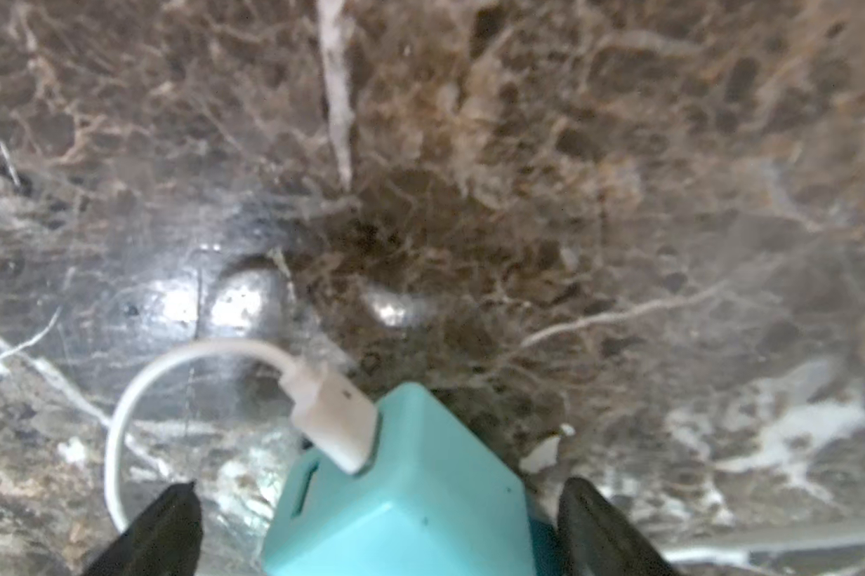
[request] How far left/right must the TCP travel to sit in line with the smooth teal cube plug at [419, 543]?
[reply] right: 0.6 centimeters
